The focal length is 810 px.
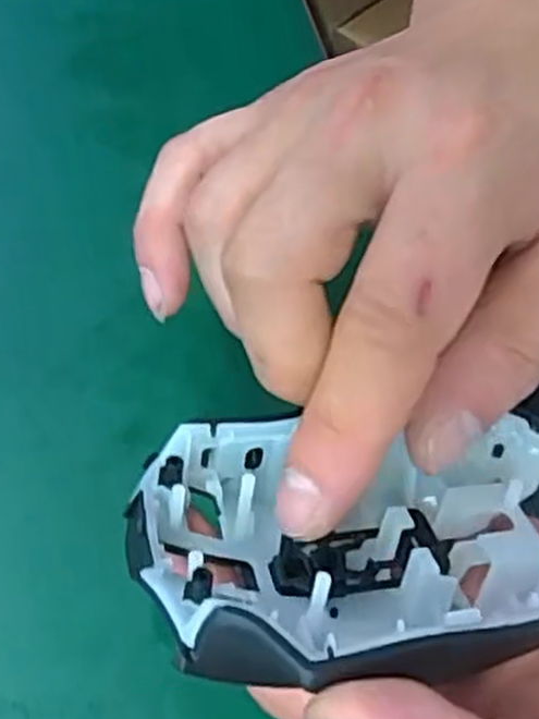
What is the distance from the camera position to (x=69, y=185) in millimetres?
323

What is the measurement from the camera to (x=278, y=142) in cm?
20.4

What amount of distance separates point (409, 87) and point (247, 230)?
5.3 cm

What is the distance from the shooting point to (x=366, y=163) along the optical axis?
7.44 inches

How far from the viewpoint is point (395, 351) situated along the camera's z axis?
0.180 m

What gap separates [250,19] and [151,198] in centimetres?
18.4

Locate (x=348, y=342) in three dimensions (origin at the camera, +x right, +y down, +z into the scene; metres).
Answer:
(0.017, -0.005, 0.185)

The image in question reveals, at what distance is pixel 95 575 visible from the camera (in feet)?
0.911

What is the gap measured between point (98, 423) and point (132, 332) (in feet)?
0.118

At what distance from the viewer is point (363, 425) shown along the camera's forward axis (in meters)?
0.187

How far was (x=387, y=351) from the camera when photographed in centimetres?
18.1

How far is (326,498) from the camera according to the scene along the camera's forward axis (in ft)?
0.616

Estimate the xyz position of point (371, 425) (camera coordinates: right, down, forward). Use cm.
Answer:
(2.1, 1.3, 18.7)

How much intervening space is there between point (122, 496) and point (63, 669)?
56 millimetres

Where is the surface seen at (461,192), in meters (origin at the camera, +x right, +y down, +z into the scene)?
(0.041, -0.037, 0.181)

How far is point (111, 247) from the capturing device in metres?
0.315

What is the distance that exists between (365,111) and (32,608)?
0.189 m
